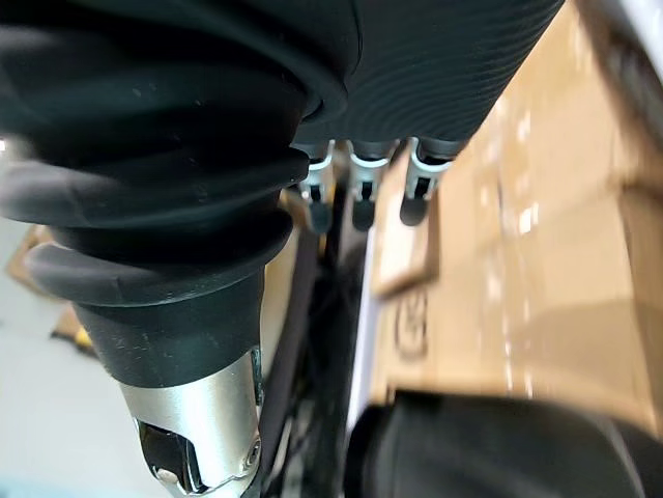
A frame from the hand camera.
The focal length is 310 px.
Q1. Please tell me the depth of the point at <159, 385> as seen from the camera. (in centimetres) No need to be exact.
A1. 7 centimetres

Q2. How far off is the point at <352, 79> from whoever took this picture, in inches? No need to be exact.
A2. 3 inches

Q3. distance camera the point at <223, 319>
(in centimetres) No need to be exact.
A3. 7 centimetres

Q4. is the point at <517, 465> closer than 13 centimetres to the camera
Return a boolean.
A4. false

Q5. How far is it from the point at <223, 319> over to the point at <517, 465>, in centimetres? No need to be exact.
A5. 19 centimetres

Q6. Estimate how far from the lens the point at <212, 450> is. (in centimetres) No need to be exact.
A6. 9 centimetres

